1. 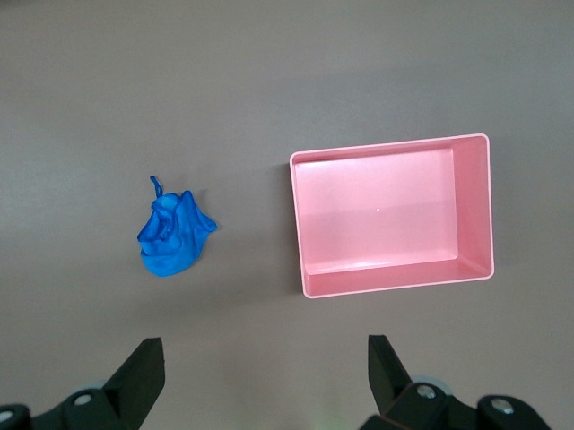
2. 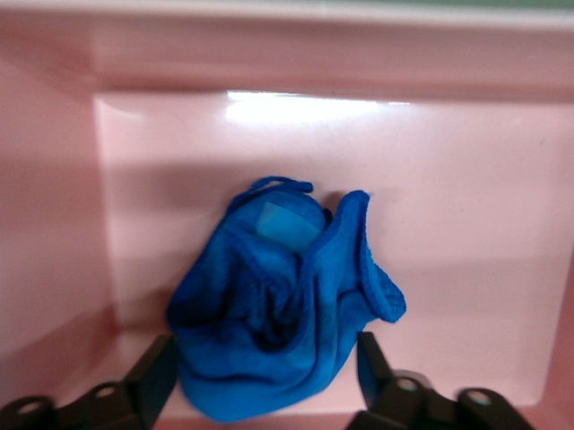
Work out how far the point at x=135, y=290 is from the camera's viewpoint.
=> approximately 21.7cm
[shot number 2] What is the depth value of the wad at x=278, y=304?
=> approximately 19.7cm
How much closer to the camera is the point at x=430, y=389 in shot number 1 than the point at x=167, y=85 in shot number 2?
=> 7.8cm
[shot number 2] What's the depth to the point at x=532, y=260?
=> approximately 22.6cm
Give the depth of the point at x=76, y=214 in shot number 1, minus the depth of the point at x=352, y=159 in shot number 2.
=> 45.0cm
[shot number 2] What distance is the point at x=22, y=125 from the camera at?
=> approximately 14.3cm
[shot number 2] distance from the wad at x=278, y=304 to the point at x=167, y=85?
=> approximately 13.3cm
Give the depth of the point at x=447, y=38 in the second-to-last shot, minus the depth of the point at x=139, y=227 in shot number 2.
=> 41.6cm
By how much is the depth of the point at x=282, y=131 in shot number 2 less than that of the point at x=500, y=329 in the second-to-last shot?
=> 49.2cm
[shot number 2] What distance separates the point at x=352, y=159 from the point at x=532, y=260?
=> approximately 13.9cm
